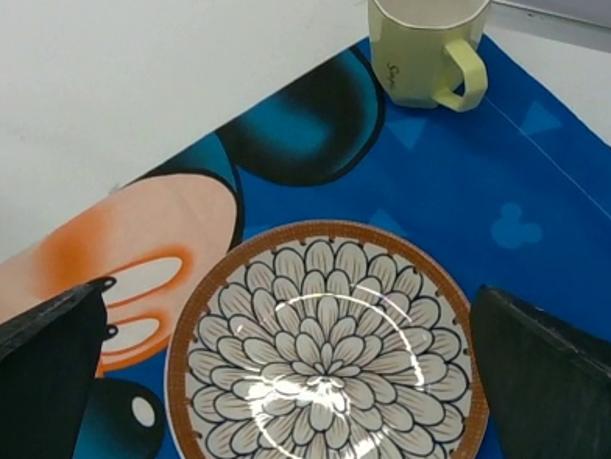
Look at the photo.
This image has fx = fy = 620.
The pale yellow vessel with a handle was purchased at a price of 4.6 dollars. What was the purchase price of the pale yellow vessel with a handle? 4.6 dollars
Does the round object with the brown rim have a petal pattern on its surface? Yes, its surface is decorated with a petal pattern.
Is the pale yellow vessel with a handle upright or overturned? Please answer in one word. Upright
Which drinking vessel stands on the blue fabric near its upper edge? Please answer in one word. Mug
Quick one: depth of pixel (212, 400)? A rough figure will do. 408 millimetres
